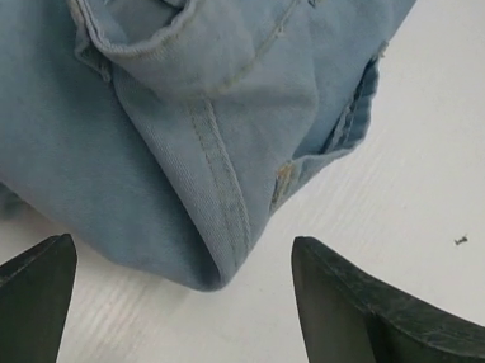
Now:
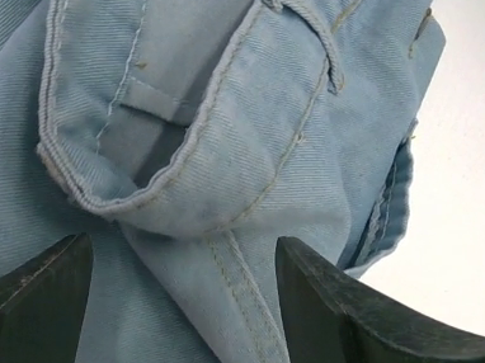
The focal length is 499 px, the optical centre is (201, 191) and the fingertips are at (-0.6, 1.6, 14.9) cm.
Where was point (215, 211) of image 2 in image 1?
[201, 78]
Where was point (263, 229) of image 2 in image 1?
[238, 106]
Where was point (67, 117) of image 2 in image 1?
out of view
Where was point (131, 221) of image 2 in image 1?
[129, 69]
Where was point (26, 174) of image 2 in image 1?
[31, 15]
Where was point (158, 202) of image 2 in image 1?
[156, 56]
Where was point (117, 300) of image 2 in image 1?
[101, 151]
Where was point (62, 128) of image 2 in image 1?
out of view
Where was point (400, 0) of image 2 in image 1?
out of view
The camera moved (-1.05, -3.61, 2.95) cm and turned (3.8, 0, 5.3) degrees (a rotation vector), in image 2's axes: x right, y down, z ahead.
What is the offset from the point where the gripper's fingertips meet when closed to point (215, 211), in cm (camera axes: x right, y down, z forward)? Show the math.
Same point in image 1: (201, 78)
Lens distortion: small
Without the rotation = (201, 78) rotated by (-3.8, 0, -5.3) degrees = (192, 113)
Disparity in y = 113 − 211 = -98 px
Pixels from centre = 113 − 191 = -78 px
Depth = (focal length × move down − pixels from centre × move ahead) ÷ disparity = (499 × (-3.61) − (-78) × 2.95) ÷ (-98) = (-1801.39 − (-230.1)) ÷ (-98) = -1571.29 ÷ (-98) = 16.0 cm
Right of the camera = (x − centre x) × depth ÷ focal length = (215 − 201) × 16.0 ÷ 499 = 0.4 cm
Down from the camera = (y − centre y) × depth ÷ focal length = (211 − 191) × 16.0 ÷ 499 = 0.6 cm
Offset = (right, down, depth) − fingertips = (0.4, 0.6, 16.0) − (-0.6, 1.6, 14.9) = (1.0, -1.0, 1.1) cm
If I closed now, would that point be between the fingertips? maybe
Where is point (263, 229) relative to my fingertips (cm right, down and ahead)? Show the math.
Same point in image 1: (238, 106)
Lens distortion: small
Without the rotation = (238, 106) rotated by (-3.8, 0, -5.3) degrees = (231, 137)
Disparity in y = 137 − 229 = -92 px
Pixels from centre = 137 − 191 = -54 px
Depth = (focal length × move down − pixels from centre × move ahead) ÷ disparity = (499 × (-3.61) − (-54) × 2.95) ÷ (-92) = (-1801.39 − (-159.3)) ÷ (-92) = -1642.09 ÷ (-92) = 17.8 cm
Right of the camera = (x − centre x) × depth ÷ focal length = (263 − 201) × 17.8 ÷ 499 = 2.2 cm
Down from the camera = (y − centre y) × depth ÷ focal length = (229 − 191) × 17.8 ÷ 499 = 1.4 cm
Offset = (right, down, depth) − fingertips = (2.2, 1.4, 17.8) − (-0.6, 1.6, 14.9) = (2.8, -0.2, 2.9) cm
If I closed now, would that point be between the fingertips? no
